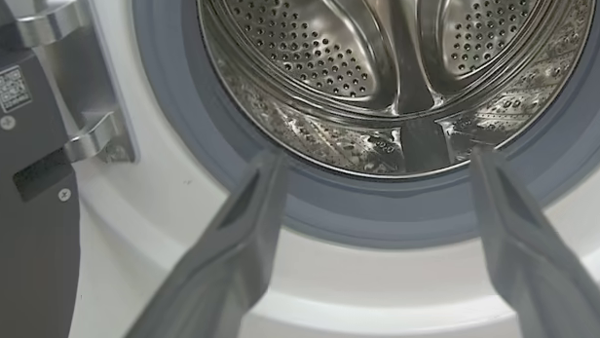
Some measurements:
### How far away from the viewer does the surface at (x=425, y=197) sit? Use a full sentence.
The distance from the camera to the surface at (x=425, y=197) is 41.8cm.

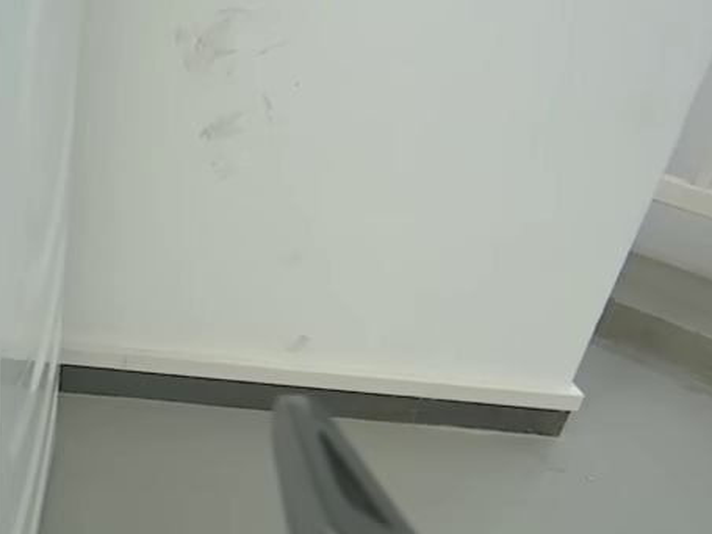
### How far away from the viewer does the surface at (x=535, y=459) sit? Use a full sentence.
The distance from the camera to the surface at (x=535, y=459) is 109.5cm.

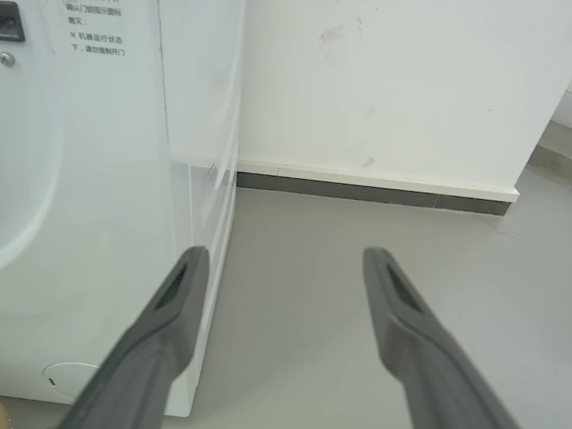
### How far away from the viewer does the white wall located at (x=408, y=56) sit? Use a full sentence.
The distance from the camera to the white wall located at (x=408, y=56) is 78.2cm.

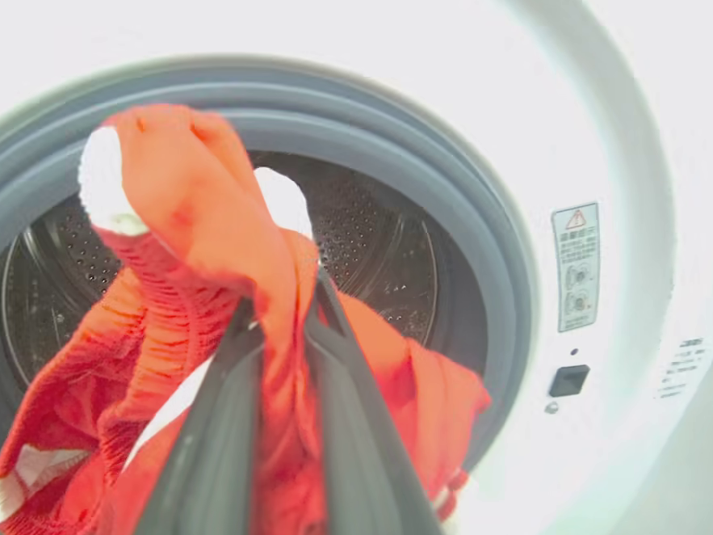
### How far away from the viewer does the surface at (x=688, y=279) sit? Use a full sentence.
The distance from the camera to the surface at (x=688, y=279) is 24.3cm.

